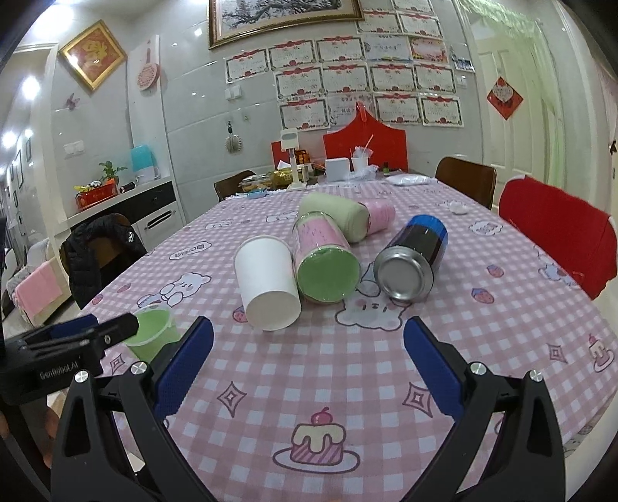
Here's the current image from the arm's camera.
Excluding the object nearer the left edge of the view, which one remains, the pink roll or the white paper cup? the pink roll
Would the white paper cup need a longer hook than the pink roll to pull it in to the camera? no
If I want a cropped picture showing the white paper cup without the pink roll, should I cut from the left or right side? right
